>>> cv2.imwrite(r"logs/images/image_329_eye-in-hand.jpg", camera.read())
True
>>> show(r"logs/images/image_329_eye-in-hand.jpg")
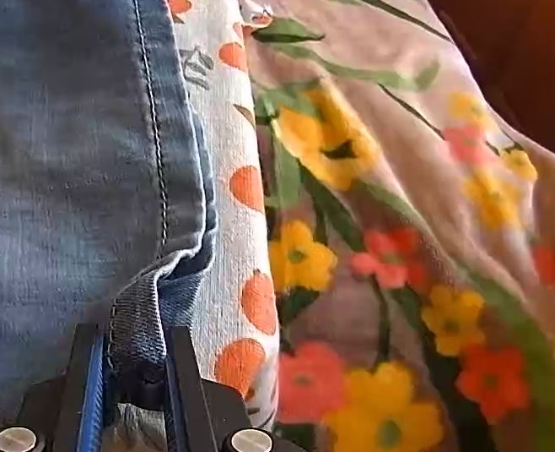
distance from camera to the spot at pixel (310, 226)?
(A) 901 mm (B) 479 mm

B

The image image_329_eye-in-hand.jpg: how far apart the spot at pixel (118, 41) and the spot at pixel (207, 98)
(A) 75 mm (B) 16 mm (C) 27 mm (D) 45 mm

D

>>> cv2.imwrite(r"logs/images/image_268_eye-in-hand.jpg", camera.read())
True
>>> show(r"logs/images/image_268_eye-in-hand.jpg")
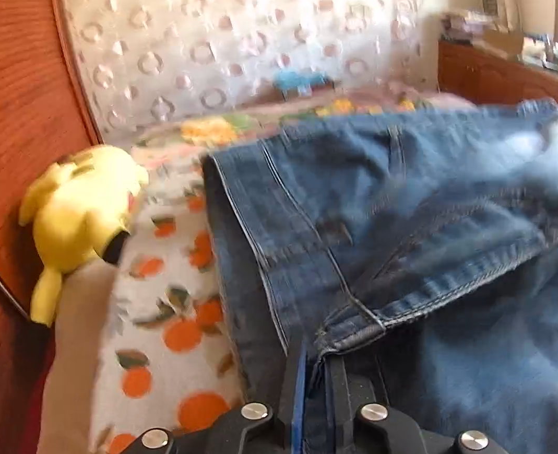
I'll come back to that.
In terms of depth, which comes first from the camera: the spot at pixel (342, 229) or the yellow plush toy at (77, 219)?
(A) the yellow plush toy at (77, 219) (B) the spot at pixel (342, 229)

B

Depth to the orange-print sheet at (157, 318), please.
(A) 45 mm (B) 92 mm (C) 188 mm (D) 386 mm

C

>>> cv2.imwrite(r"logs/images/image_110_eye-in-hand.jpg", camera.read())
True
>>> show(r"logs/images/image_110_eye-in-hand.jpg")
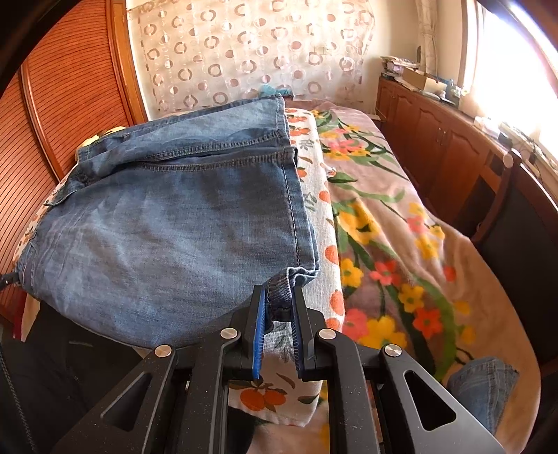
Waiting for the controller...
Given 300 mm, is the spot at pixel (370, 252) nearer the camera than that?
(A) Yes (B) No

B

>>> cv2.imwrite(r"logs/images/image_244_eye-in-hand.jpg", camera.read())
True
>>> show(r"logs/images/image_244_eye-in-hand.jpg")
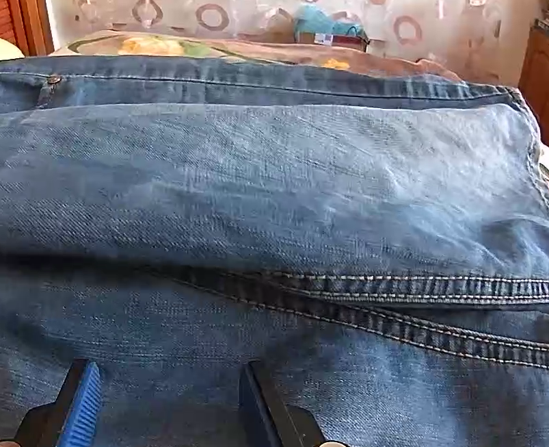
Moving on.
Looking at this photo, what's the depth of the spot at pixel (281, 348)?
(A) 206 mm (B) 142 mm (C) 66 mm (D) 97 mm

B

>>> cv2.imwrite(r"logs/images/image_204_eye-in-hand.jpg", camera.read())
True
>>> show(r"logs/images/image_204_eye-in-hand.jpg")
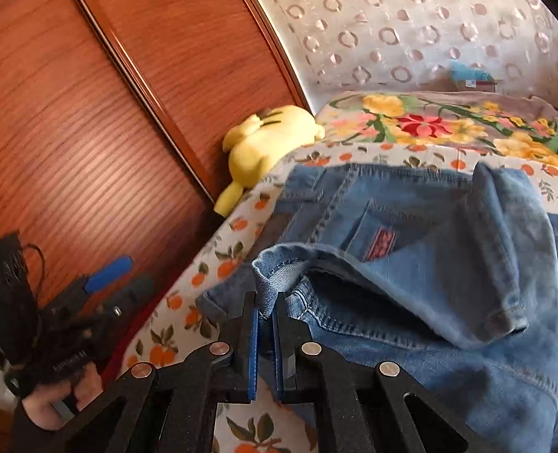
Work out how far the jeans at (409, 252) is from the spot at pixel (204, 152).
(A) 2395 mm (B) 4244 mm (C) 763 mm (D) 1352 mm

C

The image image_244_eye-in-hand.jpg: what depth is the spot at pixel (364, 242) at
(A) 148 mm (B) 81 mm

A

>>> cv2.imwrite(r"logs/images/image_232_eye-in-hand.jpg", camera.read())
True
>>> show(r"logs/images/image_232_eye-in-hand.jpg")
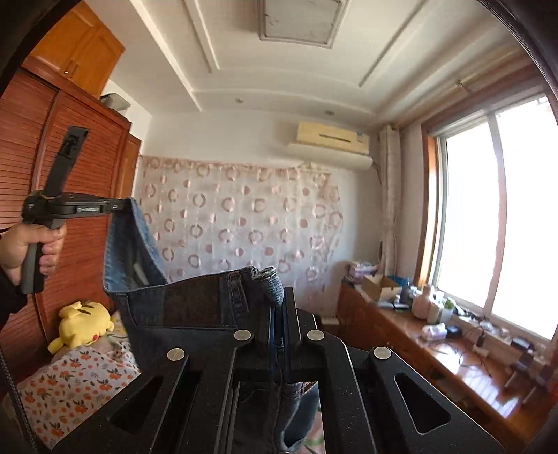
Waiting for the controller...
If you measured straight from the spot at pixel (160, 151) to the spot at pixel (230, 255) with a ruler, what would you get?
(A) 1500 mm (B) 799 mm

A

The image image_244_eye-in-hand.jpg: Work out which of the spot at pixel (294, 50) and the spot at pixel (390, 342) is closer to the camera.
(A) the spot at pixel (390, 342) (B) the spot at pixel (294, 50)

A

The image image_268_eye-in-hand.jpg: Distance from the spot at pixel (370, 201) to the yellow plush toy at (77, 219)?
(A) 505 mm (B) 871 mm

A

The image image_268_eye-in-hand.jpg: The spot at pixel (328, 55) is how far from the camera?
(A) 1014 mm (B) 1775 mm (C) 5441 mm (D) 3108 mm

B

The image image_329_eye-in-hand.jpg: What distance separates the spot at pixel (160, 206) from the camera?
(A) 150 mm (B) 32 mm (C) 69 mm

A

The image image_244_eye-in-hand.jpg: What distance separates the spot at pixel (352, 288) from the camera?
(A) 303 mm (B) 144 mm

B

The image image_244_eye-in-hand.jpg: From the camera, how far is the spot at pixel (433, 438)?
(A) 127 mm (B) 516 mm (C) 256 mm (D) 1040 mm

A

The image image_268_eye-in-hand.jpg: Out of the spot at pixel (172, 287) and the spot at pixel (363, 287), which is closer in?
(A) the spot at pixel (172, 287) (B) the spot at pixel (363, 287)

B

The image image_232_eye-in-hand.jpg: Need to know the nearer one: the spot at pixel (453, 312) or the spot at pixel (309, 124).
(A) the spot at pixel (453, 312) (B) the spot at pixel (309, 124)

A

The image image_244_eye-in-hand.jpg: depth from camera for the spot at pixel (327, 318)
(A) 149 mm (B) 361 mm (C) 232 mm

A

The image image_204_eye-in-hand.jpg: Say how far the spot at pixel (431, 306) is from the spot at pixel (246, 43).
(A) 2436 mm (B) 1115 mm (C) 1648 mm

B

